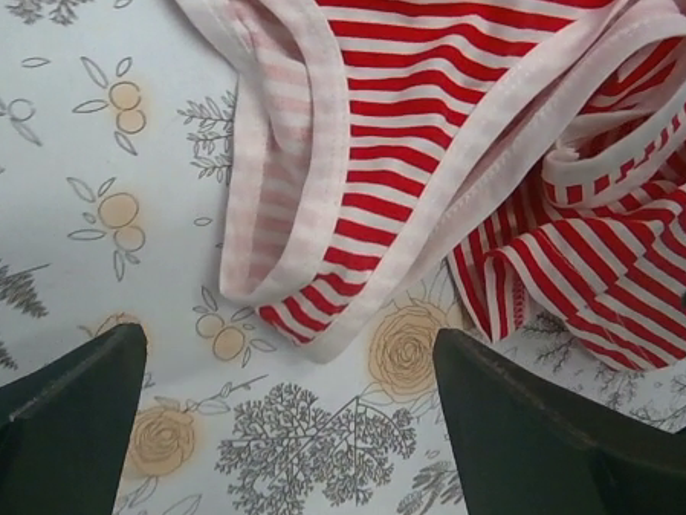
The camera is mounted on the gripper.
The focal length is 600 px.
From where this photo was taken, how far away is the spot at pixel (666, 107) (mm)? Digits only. 204
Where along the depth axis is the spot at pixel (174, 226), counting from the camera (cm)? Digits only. 19.9
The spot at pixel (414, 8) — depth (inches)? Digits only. 7.6
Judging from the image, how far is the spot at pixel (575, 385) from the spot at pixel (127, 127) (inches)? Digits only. 9.2
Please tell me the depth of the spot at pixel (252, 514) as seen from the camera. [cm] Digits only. 22.7
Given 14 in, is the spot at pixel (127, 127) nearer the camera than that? yes
